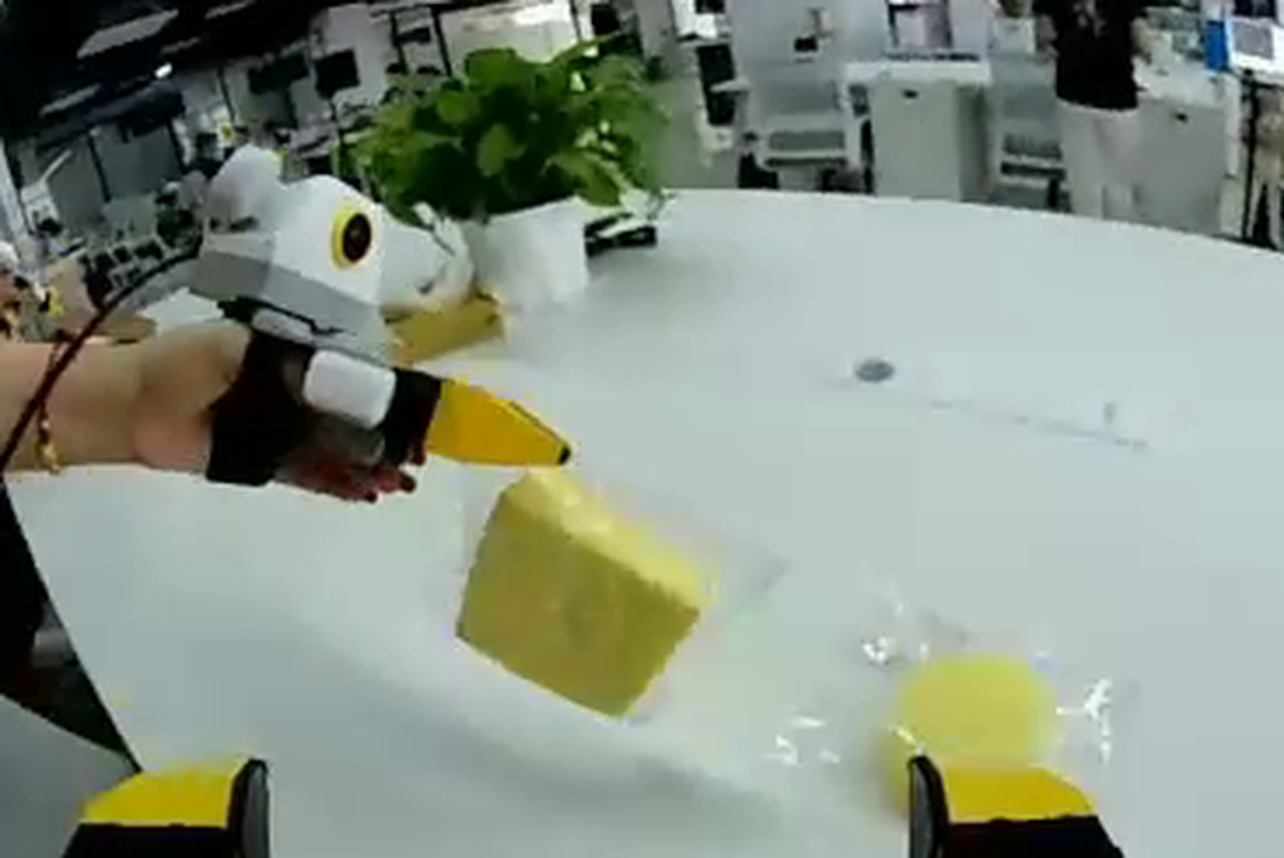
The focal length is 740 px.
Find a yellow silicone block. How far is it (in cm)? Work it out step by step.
Pixel: (586, 604)
Opposite edges: (483, 536), (666, 658)
Size in the image = √((666 - 483)² + (658 - 536)²) = 220 px
Physical size ≈ 8.1 cm
Depth = focal length × physical size / size in the image = 740 × 8.1 / 220 = 27.2 cm
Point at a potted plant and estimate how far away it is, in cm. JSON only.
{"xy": [498, 148], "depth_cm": 73.0}
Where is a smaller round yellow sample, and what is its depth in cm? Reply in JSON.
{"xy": [974, 709], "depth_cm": 26.9}
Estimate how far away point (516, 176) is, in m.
0.786
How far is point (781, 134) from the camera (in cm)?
323.2
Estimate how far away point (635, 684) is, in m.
0.267
